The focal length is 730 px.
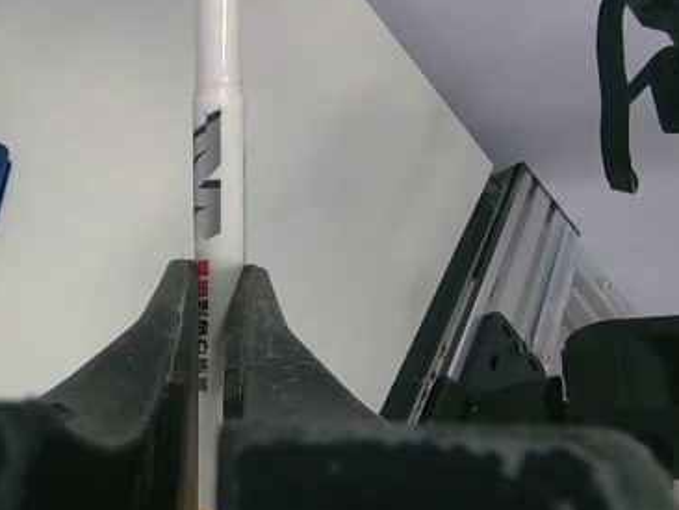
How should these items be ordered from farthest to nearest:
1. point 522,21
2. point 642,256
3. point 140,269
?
point 642,256, point 522,21, point 140,269

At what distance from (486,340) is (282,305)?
183mm

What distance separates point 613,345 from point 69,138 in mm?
310

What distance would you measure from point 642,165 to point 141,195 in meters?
0.48

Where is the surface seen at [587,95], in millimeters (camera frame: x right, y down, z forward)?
(212, -138, 644)

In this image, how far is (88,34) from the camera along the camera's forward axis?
1.250ft

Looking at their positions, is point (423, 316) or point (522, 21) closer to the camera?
point (423, 316)

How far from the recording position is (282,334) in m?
0.10

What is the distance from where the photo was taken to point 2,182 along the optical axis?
0.31 metres

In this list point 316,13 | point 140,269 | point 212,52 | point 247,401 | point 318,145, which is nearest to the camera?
point 247,401

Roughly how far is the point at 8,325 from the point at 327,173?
9.79 inches

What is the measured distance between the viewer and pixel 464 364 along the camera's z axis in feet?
1.70

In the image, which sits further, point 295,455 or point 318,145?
point 318,145

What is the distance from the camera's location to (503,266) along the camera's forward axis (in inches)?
23.82

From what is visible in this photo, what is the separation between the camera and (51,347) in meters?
0.31

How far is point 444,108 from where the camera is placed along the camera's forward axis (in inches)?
25.13

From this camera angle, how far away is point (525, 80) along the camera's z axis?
2.140 ft

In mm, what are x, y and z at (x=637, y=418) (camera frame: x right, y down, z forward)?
(149, 82, 393)

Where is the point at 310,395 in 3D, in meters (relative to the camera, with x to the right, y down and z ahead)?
(-0.003, 0.016, 0.084)

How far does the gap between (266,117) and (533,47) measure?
11.15 inches

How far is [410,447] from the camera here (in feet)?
0.11

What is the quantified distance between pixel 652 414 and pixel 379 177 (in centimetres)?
23.4

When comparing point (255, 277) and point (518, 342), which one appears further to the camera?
point (518, 342)
